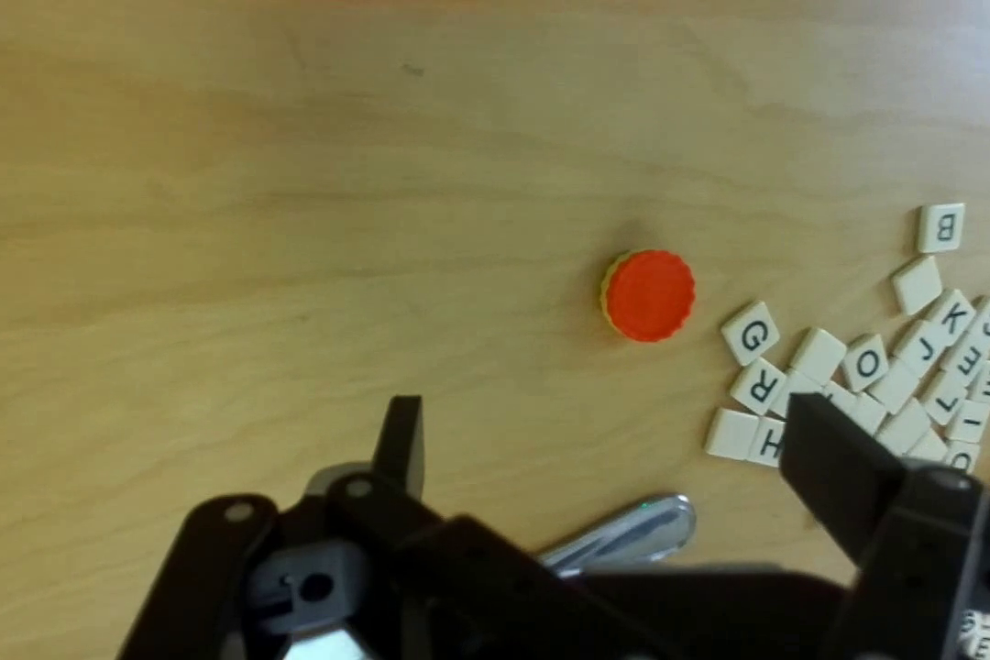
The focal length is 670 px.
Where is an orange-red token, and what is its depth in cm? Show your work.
Location: (652, 296)
Edges: (599, 296), (695, 296)
Apparent size = 695 - 599 = 96 px
Physical size: about 3.4 cm
Depth = focal length * physical size / apparent size = 670 * 3.4 / 96 = 23.7 cm
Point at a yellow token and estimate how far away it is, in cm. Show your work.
Location: (608, 294)
Edges: (600, 296), (695, 296)
Apparent size = 695 - 600 = 95 px
Physical size: about 3.4 cm
Depth = focal length * physical size / apparent size = 670 * 3.4 / 95 = 24.0 cm
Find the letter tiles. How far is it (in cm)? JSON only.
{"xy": [864, 363], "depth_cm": 27.5}
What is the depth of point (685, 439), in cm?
26.0
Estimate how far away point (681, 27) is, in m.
0.22
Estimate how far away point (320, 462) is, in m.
0.22
